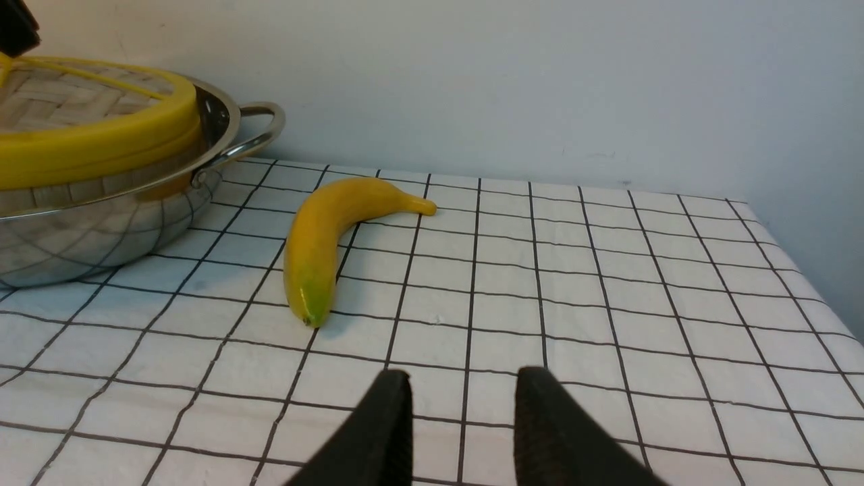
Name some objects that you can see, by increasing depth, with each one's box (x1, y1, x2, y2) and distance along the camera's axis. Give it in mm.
1. yellow woven basket: [0, 57, 206, 213]; 358 mm
2. metal colander bowl: [0, 78, 285, 288]; 368 mm
3. yellow banana: [284, 177, 437, 327]; 399 mm

